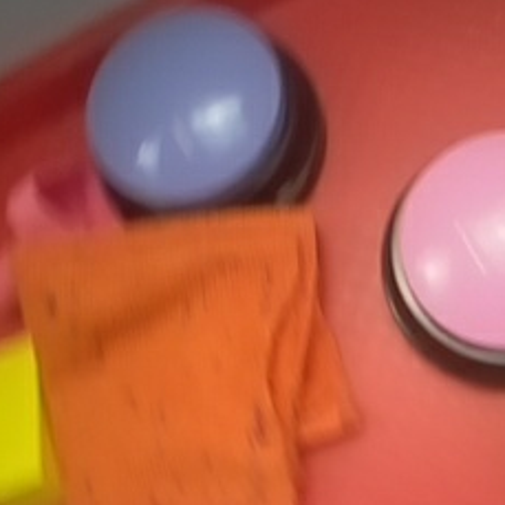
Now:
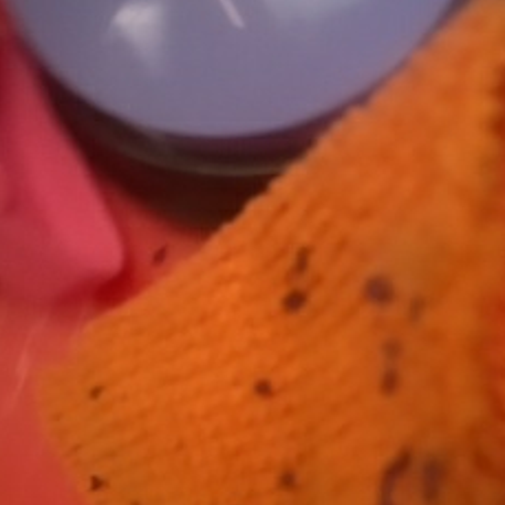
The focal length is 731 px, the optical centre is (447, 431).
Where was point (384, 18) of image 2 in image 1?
[255, 144]
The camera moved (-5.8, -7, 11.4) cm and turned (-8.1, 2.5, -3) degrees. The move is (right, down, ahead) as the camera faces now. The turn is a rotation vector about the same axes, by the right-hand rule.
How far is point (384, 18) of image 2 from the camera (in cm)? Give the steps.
Match in image 1: (255, 144)
Lens distortion: too large to triangulate
Estimated depth ≈ 10.3 cm
